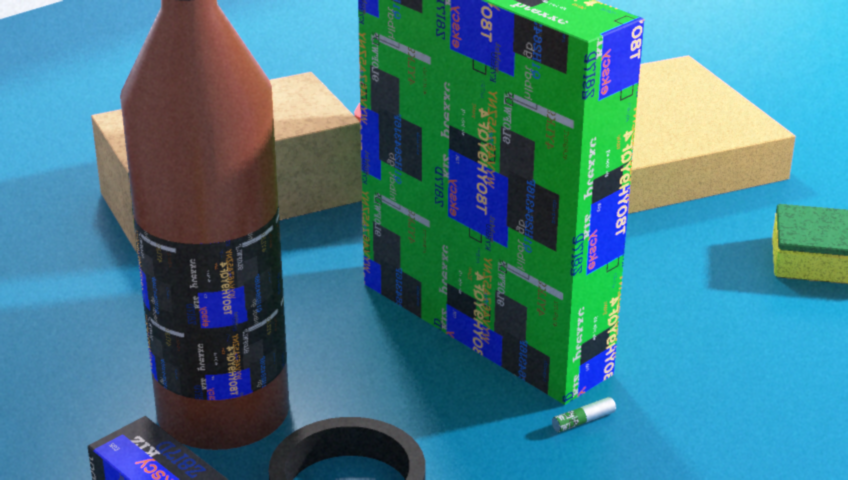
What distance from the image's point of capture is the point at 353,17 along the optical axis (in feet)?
5.101

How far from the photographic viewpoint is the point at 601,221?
948 millimetres

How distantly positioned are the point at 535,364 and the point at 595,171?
0.157 metres

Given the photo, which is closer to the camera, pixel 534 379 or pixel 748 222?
pixel 534 379

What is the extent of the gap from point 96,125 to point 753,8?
73.2cm

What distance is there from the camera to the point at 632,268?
114.8cm

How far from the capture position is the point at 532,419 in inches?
39.02

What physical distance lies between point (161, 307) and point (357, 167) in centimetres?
33.2

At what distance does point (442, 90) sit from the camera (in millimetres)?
977

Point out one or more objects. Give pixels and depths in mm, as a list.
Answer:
- battery [583,414]: 981 mm

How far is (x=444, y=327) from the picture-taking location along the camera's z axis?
1072 mm

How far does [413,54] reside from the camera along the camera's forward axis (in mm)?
986

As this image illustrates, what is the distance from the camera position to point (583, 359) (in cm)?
99.7

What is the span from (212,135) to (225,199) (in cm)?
4.3

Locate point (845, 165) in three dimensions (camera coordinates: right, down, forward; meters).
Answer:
(0.360, -0.064, 1.288)

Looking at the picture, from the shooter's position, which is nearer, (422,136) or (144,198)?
(144,198)

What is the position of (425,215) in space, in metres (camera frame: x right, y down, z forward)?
(0.001, -0.017, 1.040)

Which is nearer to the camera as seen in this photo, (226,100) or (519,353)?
(226,100)
